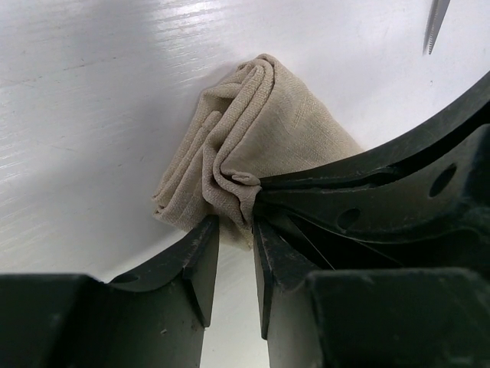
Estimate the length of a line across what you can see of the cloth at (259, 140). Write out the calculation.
Actual size ≈ 9.6 cm
Edges: (165, 221), (312, 95)
Size in pixels = √((312 - 165)² + (221 - 95)²) = 194 px
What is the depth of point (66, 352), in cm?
3.5
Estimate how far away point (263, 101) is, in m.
0.131
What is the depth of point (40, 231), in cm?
12.3
